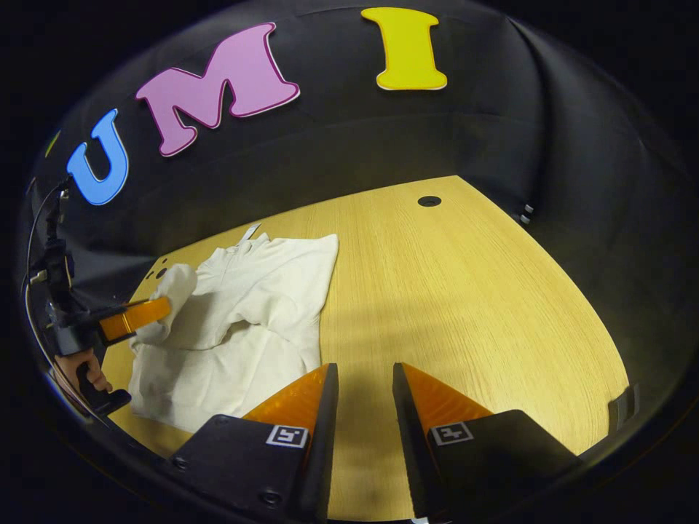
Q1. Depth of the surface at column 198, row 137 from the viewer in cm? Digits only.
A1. 38.2

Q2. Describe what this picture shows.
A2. A fisheye view from a gripper shows a white garment on a wooden table, with another gripper holding part of it at the left and large colourful letters on a black backdrop behind.

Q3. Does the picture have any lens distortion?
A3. Yes, strong fisheye distortion.

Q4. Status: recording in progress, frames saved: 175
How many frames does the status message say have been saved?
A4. The status message says 175 frames have been saved.

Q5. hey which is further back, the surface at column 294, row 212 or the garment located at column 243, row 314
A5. surface at column 294, row 212

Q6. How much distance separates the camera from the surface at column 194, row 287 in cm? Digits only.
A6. 34.9

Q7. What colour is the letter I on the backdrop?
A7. The letter I is yellow.

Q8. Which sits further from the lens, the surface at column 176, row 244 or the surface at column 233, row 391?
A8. surface at column 176, row 244

